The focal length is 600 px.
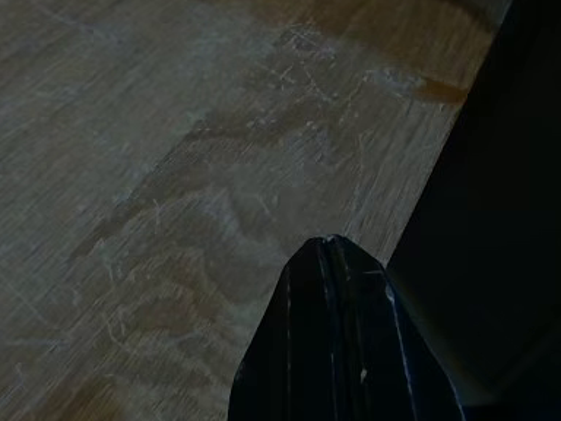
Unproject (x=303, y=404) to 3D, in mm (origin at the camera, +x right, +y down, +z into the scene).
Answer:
(3, 23, 70)

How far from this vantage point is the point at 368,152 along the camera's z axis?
0.220 metres

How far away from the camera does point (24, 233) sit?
0.177 m

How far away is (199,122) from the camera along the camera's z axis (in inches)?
8.58

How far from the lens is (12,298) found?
0.163 m

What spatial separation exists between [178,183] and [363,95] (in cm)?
8.9

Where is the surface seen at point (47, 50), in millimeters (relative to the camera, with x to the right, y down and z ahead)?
(-93, -64, 233)

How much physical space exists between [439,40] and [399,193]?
0.106 m

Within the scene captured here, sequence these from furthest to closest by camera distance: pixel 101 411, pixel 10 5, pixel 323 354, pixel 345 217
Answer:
pixel 10 5 > pixel 345 217 > pixel 101 411 > pixel 323 354

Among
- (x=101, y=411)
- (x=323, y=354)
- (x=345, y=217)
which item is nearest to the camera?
(x=323, y=354)

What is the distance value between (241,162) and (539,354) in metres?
0.754

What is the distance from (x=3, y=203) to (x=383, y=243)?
0.393 ft

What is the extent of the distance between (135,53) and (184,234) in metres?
0.095

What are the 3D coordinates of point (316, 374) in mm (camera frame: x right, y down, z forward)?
(4, 20, 73)

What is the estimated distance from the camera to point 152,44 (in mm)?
245

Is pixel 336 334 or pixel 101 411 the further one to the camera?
pixel 101 411

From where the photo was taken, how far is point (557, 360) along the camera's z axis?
2.635 feet

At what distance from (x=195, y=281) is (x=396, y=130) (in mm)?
103

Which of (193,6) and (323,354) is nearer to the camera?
(323,354)

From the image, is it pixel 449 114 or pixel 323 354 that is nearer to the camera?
pixel 323 354

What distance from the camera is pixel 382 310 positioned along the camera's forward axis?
0.266ft

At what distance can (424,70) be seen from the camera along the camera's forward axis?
0.849 feet

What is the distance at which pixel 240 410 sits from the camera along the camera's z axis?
7.8cm
